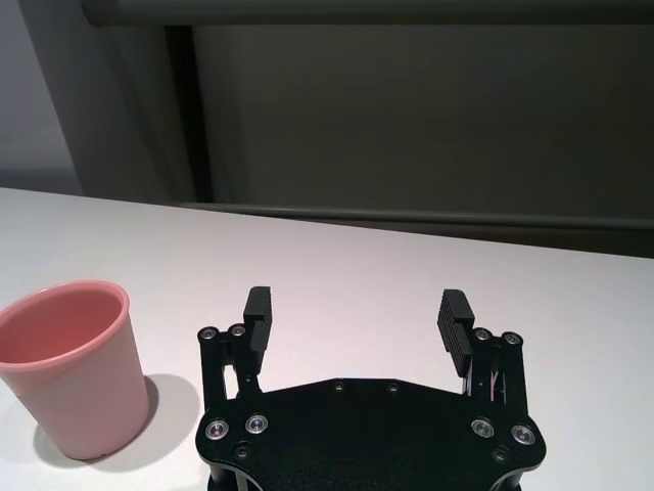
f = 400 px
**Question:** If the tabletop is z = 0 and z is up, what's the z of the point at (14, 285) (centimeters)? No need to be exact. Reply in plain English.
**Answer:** It's 0 cm up.

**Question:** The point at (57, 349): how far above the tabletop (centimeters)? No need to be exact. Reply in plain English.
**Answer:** Its height is 5 cm.

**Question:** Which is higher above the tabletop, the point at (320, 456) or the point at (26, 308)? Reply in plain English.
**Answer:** It's the point at (320, 456).

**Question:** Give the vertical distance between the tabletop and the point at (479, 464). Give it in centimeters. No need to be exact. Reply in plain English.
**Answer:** Its height is 13 cm.

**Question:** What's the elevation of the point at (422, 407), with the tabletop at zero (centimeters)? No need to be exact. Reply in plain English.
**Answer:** It's 13 cm up.

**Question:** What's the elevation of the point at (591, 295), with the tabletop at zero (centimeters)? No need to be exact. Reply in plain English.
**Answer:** It's 0 cm up.

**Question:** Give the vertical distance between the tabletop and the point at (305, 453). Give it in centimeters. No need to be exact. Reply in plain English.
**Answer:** Its height is 13 cm.

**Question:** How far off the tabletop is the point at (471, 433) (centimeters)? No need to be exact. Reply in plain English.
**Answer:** It's 13 cm up.

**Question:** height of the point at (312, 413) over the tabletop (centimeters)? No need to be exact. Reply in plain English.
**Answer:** Its height is 13 cm.

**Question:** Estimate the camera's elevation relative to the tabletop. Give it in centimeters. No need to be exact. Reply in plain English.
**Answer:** It's 22 cm up.

